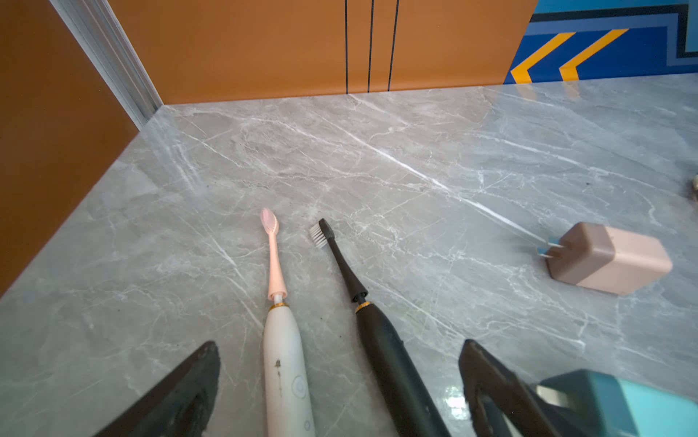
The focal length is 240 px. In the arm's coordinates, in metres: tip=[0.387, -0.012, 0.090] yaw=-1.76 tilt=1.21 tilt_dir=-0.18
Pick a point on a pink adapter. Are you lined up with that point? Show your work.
Pink adapter: pixel (612, 260)
Where the gripper would land if it went straight down: (345, 390)
Gap right in the image ≈ 0.172 m
Gap up in the image ≈ 0.057 m
Image right, in the arm's axes = (cos(yaw), sin(yaw)) = (cos(-1.76), sin(-1.76)) = (-0.188, -0.982)
Image up, in the arm's axes = (-sin(yaw), cos(yaw)) = (0.982, -0.188)
Move = gap right × image right + gap up × image up = 0.172 × (-0.188, -0.982) + 0.057 × (0.982, -0.188) = (0.024, -0.180) m
Target = tip + move = (0.387, -0.012) + (0.024, -0.180) = (0.411, -0.192) m
Length of the move = √(0.024² + (-0.180)²) = 0.182 m
Lined up (within 0.02 m)? 0.182 ≥ 0.02, so no
